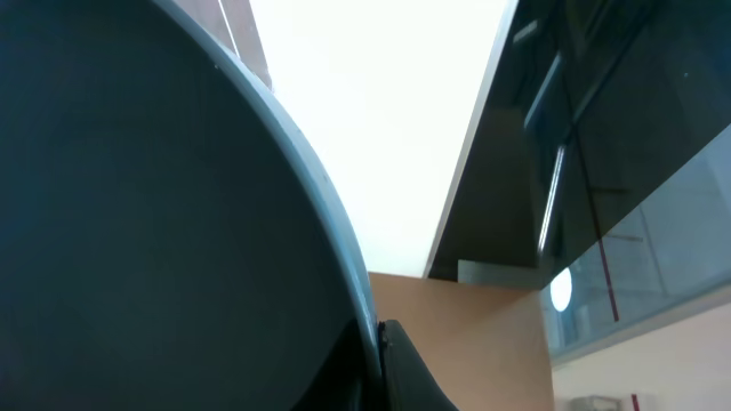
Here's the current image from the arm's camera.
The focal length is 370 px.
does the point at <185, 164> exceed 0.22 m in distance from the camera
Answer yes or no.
no
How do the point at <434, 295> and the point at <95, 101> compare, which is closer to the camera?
That would be the point at <95, 101>.
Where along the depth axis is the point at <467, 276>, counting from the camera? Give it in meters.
1.39 m.
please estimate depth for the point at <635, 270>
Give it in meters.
I'd estimate 1.64 m.
